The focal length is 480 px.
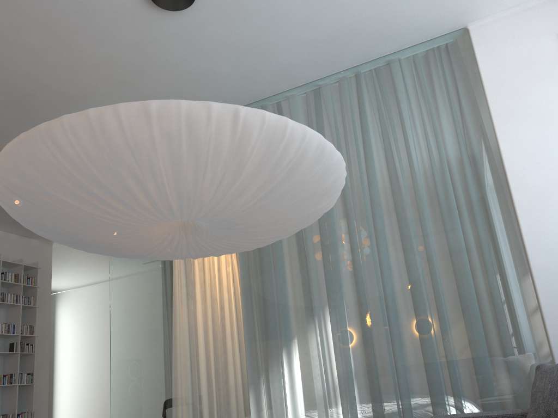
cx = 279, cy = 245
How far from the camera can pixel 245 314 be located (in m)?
3.19

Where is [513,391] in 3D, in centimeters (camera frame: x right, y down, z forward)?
(120, 75, 247)

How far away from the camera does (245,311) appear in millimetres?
3197

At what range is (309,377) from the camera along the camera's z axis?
2922 millimetres

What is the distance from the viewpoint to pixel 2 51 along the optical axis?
9.12ft

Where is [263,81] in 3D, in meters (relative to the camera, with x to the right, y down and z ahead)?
(-0.11, -1.13, 3.31)

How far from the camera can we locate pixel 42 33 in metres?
2.68

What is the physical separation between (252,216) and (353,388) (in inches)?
54.0

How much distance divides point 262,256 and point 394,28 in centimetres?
165

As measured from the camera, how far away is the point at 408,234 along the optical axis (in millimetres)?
2862

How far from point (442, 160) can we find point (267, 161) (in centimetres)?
160

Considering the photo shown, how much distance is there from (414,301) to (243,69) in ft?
6.02

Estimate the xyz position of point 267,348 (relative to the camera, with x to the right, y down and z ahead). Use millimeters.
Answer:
(-75, 661, 3075)

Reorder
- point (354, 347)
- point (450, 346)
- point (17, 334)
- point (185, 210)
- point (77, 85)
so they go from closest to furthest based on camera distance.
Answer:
point (185, 210), point (450, 346), point (354, 347), point (77, 85), point (17, 334)

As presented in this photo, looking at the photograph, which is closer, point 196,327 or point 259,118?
point 259,118

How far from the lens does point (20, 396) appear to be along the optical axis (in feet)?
17.1

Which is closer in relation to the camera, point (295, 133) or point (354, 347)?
point (295, 133)

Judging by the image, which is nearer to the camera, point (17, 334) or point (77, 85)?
point (77, 85)

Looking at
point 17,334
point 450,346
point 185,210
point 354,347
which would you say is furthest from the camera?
point 17,334

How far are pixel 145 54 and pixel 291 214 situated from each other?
1.60 m

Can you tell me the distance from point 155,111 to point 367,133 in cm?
194

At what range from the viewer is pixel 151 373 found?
339 cm

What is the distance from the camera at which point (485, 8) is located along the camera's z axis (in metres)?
2.86
